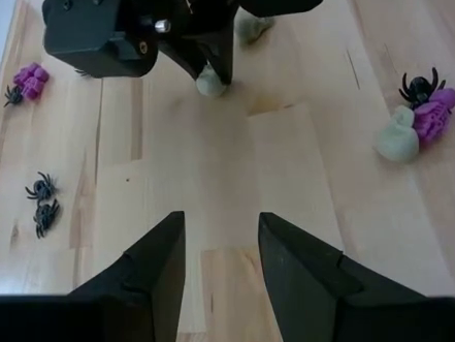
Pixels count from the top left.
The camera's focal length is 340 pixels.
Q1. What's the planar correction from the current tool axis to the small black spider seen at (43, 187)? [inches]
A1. left 5.6 in / down 2.4 in

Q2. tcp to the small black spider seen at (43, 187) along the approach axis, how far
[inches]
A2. roughly 6.8 in

